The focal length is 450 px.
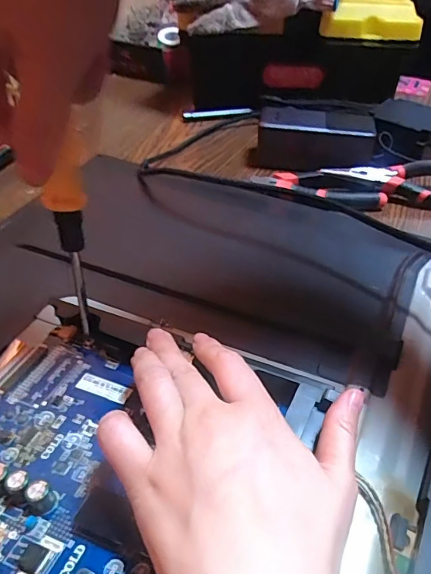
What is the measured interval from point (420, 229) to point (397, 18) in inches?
10.46

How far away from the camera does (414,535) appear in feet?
0.655

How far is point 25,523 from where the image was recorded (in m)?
0.199

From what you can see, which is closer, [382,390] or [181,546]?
[181,546]

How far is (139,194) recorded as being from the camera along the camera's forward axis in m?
0.425

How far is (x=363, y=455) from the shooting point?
9.06 inches

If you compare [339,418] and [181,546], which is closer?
[181,546]

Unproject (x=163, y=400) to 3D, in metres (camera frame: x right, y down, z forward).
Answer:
(-0.021, 0.048, 0.189)

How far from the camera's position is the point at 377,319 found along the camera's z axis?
302 millimetres

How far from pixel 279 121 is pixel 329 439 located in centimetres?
40.1

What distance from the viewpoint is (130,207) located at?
40.7cm

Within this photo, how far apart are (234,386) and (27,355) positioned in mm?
135

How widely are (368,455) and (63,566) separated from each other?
0.507ft

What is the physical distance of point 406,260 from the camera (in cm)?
34.5

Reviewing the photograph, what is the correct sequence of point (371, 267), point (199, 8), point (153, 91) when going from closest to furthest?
point (371, 267) < point (199, 8) < point (153, 91)

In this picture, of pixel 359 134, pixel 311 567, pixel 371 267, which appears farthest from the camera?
pixel 359 134

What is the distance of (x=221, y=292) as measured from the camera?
0.324 metres

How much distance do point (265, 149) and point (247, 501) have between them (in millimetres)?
449

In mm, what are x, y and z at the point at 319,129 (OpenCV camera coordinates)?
(113, -165, 494)

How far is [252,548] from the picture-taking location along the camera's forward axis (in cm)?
13.2

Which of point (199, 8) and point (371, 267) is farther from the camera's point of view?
point (199, 8)

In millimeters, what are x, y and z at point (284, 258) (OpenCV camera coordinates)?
(55, -21, 354)

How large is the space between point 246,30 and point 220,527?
0.558 m
